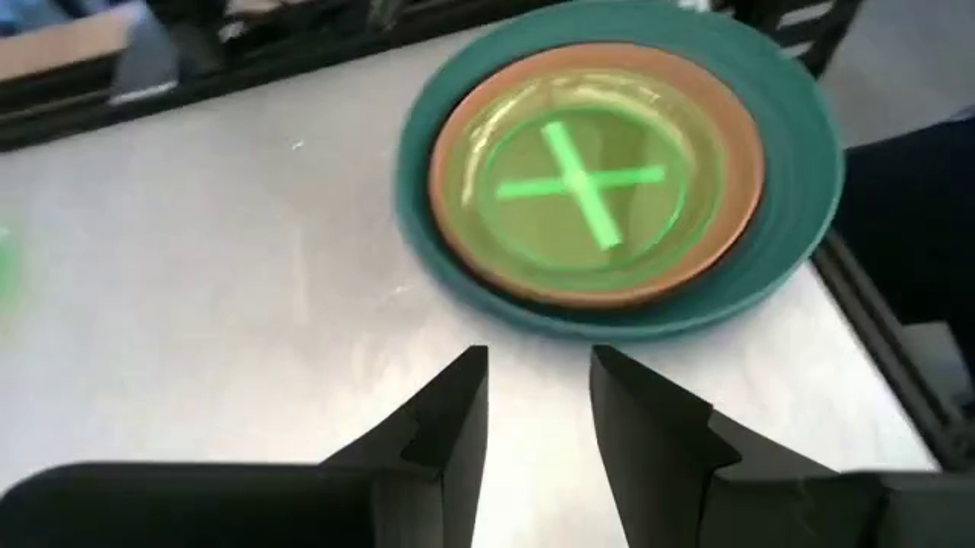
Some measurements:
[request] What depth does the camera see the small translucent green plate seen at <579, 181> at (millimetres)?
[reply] Maybe 283 mm.
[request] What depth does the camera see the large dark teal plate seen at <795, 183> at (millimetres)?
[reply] Maybe 259 mm.
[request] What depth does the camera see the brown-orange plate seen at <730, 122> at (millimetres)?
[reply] Maybe 277 mm.
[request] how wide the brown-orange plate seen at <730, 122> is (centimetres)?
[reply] I'd put it at 18.2 cm.
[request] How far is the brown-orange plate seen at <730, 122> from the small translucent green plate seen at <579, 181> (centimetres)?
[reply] Roughly 9.1 cm in a straight line.
